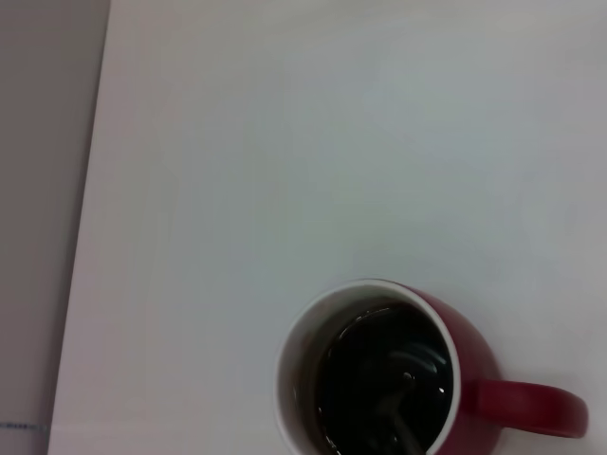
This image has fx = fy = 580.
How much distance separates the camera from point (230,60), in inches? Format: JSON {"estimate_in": 17.5}
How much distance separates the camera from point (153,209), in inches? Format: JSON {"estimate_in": 16.9}
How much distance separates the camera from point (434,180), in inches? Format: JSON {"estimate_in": 13.2}
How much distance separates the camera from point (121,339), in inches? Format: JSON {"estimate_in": 15.7}
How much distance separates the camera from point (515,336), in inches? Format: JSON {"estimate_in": 11.3}
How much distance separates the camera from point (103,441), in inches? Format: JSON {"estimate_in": 14.8}
